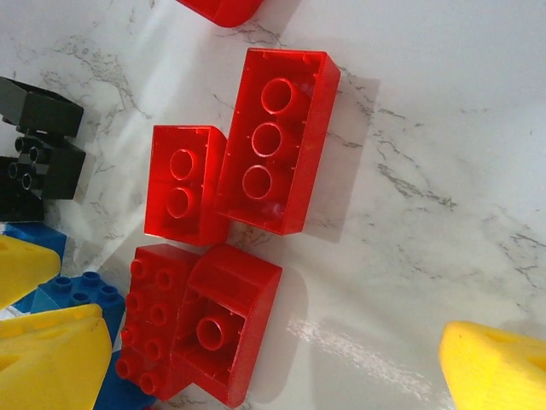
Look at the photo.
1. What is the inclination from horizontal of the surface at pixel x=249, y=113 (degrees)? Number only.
24
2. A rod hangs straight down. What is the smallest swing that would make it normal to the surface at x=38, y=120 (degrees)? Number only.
88
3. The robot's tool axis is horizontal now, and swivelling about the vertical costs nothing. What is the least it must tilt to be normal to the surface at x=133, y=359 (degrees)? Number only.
80
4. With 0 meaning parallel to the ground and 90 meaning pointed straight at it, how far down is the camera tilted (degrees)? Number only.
63
